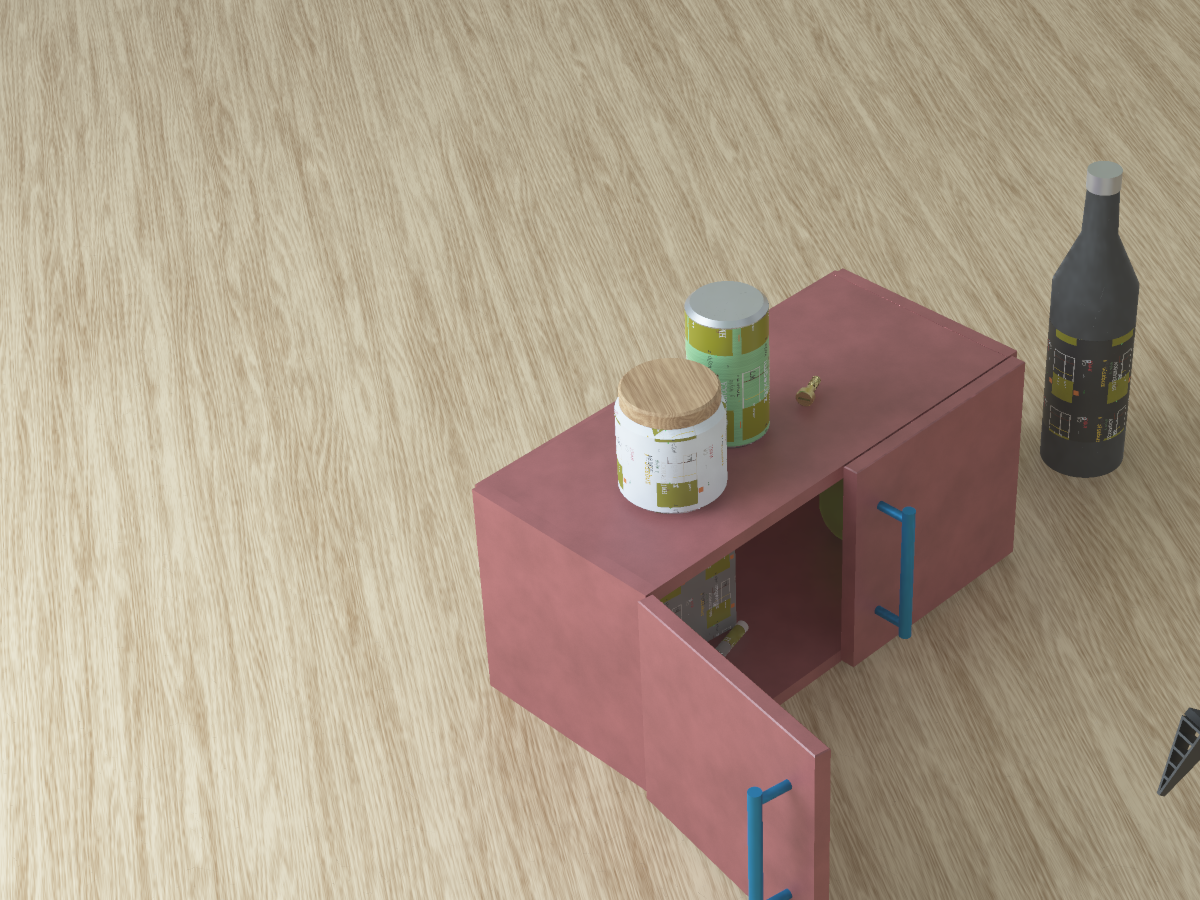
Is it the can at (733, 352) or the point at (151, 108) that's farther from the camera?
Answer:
The point at (151, 108)
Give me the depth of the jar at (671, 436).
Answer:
Roughly 1.91 m
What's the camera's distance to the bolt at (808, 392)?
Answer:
Roughly 2.06 m
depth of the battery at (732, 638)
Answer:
Roughly 2.12 m
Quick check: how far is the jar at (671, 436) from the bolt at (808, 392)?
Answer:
Roughly 0.19 m
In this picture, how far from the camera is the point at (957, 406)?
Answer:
Roughly 2.06 m
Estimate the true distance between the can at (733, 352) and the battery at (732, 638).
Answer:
Roughly 0.28 m
